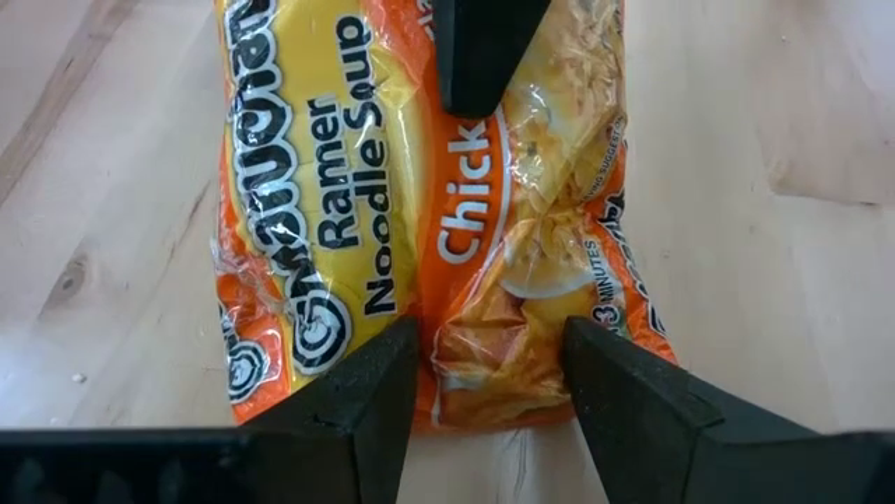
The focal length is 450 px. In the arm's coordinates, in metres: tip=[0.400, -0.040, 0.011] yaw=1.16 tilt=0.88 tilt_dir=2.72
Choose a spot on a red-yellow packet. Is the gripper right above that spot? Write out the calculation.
Red-yellow packet: at (411, 210)
Spot straight below the gripper: (493, 335)
Error right in the picture ≈ -0.019 m
Error up in the picture ≈ 0.018 m
Picture right, in the arm's axes = (cos(yaw), sin(yaw)) = (cos(1.16), sin(1.16)) = (0.399, 0.917)
Picture up, in the arm's axes = (-sin(yaw), cos(yaw)) = (-0.917, 0.399)
Move = error right × picture right + error up × picture up = -0.019 × (0.399, 0.917) + 0.018 × (-0.917, 0.399) = (-0.024, -0.010) m
New position = tip + move = (0.400, -0.040) + (-0.024, -0.010) = (0.376, -0.050) m
Length of the move = √((-0.024)² + (-0.010)²) = 0.026 m
Lined up (within 0.02 m)? 0.026 ≥ 0.02, so no
